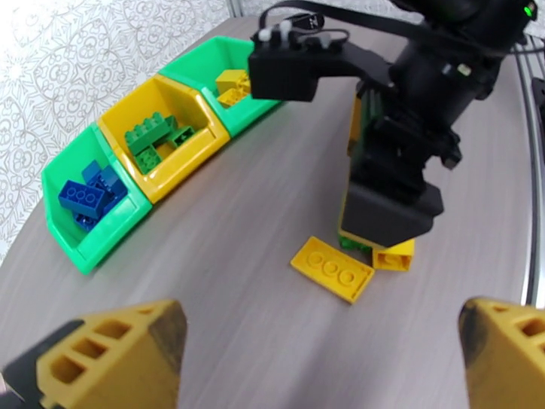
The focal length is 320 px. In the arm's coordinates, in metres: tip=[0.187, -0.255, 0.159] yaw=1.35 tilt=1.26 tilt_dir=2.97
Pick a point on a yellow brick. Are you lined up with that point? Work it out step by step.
Yellow brick: at (342, 274)
Spot straight below the gripper: (347, 375)
Error right in the picture ≈ -0.001 m
Error up in the picture ≈ 0.084 m
Picture right, in the arm's axes = (cos(yaw), sin(yaw)) = (cos(1.35), sin(1.35)) = (0.219, 0.976)
Picture up, in the arm's axes = (-sin(yaw), cos(yaw)) = (-0.976, 0.219)
Move = error right · picture right + error up · picture up = -0.001 · (0.219, 0.976) + 0.084 · (-0.976, 0.219) = (-0.082, 0.017) m
New position = tip + move = (0.187, -0.255) + (-0.082, 0.017) = (0.105, -0.238) m
Distance to move = √((-0.082)² + 0.017²) = 0.084 m
Lined up (within 0.02 m)? 0.084 ≥ 0.02, so no
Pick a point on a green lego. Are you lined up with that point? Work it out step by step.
Green lego: at (147, 160)
Spot straight below the gripper: (347, 375)
Error right in the picture ≈ -0.237 m
Error up in the picture ≈ 0.233 m
Picture right, in the arm's axes = (cos(yaw), sin(yaw)) = (cos(1.35), sin(1.35)) = (0.219, 0.976)
Picture up, in the arm's axes = (-sin(yaw), cos(yaw)) = (-0.976, 0.219)
Move = error right · picture right + error up · picture up = -0.237 · (0.219, 0.976) + 0.233 · (-0.976, 0.219) = (-0.279, -0.180) m
New position = tip + move = (0.187, -0.255) + (-0.279, -0.180) = (-0.092, -0.435) m
Distance to move = √((-0.279)² + (-0.180)²) = 0.332 m
Lined up (within 0.02 m)? 0.332 ≥ 0.02, so no
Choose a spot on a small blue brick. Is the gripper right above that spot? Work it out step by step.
Small blue brick: at (84, 199)
Spot straight below the gripper: (347, 375)
Error right in the picture ≈ -0.297 m
Error up in the picture ≈ 0.154 m
Picture right, in the arm's axes = (cos(yaw), sin(yaw)) = (cos(1.35), sin(1.35)) = (0.219, 0.976)
Picture up, in the arm's axes = (-sin(yaw), cos(yaw)) = (-0.976, 0.219)
Move = error right · picture right + error up · picture up = -0.297 · (0.219, 0.976) + 0.154 · (-0.976, 0.219) = (-0.215, -0.256) m
New position = tip + move = (0.187, -0.255) + (-0.215, -0.256) = (-0.028, -0.511) m
Distance to move = √((-0.215)² + (-0.256)²) = 0.334 m
Lined up (within 0.02 m)? 0.334 ≥ 0.02, so no
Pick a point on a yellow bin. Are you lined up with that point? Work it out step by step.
Yellow bin: at (162, 95)
Spot straight below the gripper: (347, 375)
Error right in the picture ≈ -0.248 m
Error up in the picture ≈ 0.348 m
Picture right, in the arm's axes = (cos(yaw), sin(yaw)) = (cos(1.35), sin(1.35)) = (0.219, 0.976)
Picture up, in the arm's axes = (-sin(yaw), cos(yaw)) = (-0.976, 0.219)
Move = error right · picture right + error up · picture up = -0.248 · (0.219, 0.976) + 0.348 · (-0.976, 0.219) = (-0.394, -0.166) m
New position = tip + move = (0.187, -0.255) + (-0.394, -0.166) = (-0.207, -0.421) m
Distance to move = √((-0.394)² + (-0.166)²) = 0.428 m
Lined up (within 0.02 m)? 0.428 ≥ 0.02, so no
